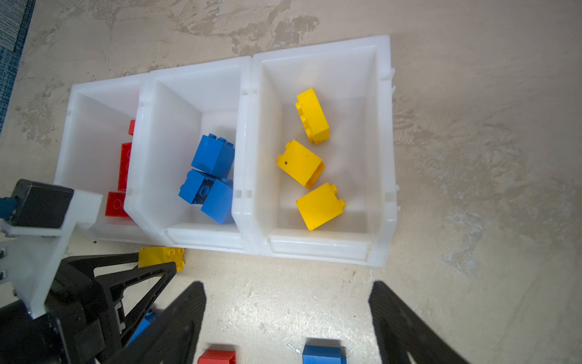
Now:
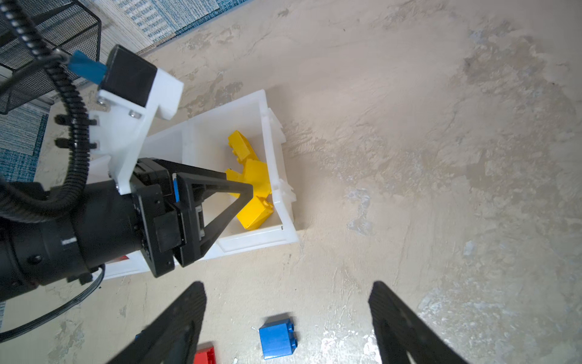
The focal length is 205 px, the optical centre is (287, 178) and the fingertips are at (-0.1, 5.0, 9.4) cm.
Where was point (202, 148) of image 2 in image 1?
[265, 104]
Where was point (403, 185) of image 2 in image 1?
[538, 226]
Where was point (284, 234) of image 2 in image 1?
[368, 255]
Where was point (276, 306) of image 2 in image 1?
[325, 328]
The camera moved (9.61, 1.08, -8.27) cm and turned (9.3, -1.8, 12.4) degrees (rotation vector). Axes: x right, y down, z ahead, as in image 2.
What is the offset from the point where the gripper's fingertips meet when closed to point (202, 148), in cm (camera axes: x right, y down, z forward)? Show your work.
In image 1: (265, 104)
Lens distortion: small
Corrected for the turn = (265, 104) rotated by (-9.3, 1.8, -12.4) degrees = (261, 145)
Parallax in x = 261 − 202 = 59 px
Pixels from centre = 261 − 287 = -26 px
Depth = (focal length × move right − pixels from centre × move ahead) ÷ parallax = (205 × 9.61 − (-26) × (-8.27)) ÷ 59 = (1970.05 − 215.02) ÷ 59 = 1755.03 ÷ 59 = 29.7 cm
Right of the camera ≈ -12.4 cm
Down from the camera ≈ -4.1 cm
From the fingertips = (right, down, depth) − fingertips = (-12.4, -4.1, 29.7) − (-0.1, 5.0, 9.4) = (-12.3, -9.1, 20.3) cm
Would closing now pinch that exact spot? no
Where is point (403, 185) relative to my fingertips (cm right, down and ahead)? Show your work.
In image 1: (538, 226)
Lens distortion: small
Corrected for the turn = (538, 226) rotated by (-9.3, 1.8, -12.4) degrees = (572, 204)
Parallax in x = 572 − 403 = 169 px
Pixels from centre = 572 − 287 = 285 px
Depth = (focal length × move right − pixels from centre × move ahead) ÷ parallax = (205 × 9.61 − 285 × (-8.27)) ÷ 169 = (1970.05 − (-2356.95)) ÷ 169 = 4327 ÷ 169 = 25.6 cm
Right of the camera = (x − centre x) × depth ÷ focal length = (403 − 287) × 25.6 ÷ 205 = 14.5 cm
Down from the camera = (y − centre y) × depth ÷ focal length = (185 − 178) × 25.6 ÷ 205 = 0.9 cm
From the fingertips = (right, down, depth) − fingertips = (14.5, 0.9, 25.6) − (-0.1, 5.0, 9.4) = (14.6, -4.1, 16.2) cm
Would closing now pinch that exact spot? no
